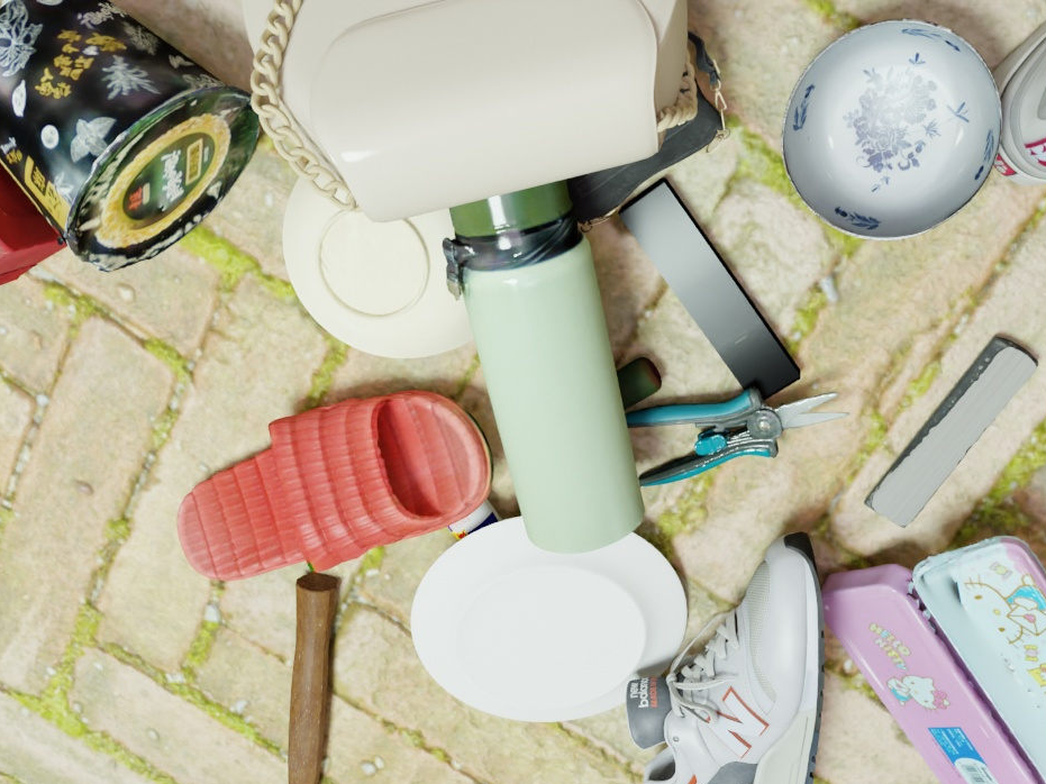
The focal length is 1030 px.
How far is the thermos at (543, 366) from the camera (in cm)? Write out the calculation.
Edge pixels: (502, 194), (590, 550)
True size parallel to the image plane ≈ 21.0 cm
Size in the image = √((590 − 502)² + (550 − 194)²) = 367 px
Distance = focal length × true size ÷ size in the image = 1030 × 21.0 ÷ 367 = 58.9 cm
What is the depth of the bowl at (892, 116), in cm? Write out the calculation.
Edge pixels: (783, 128), (1001, 128)
True size parallel to the image plane ≈ 12.0 cm
Size in the image = 1001 − 783 = 218 px
Distance = focal length × true size ÷ size in the image = 1030 × 12.0 ÷ 218 = 56.7 cm
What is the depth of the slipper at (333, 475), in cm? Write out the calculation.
Edge pixels: (178, 537), (482, 435)
True size parallel to the image plane ≈ 20.9 cm
Size in the image = √((482 − 178)² + (537 − 435)²) = 321 px
Distance = focal length × true size ÷ size in the image = 1030 × 20.9 ÷ 321 = 67.1 cm
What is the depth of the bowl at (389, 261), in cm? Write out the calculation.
Edge pixels: (281, 232), (453, 232)
True size parallel to the image plane ≈ 10.2 cm
Size in the image = 453 − 281 = 172 px
Distance = focal length × true size ÷ size in the image = 1030 × 10.2 ÷ 172 = 61.1 cm
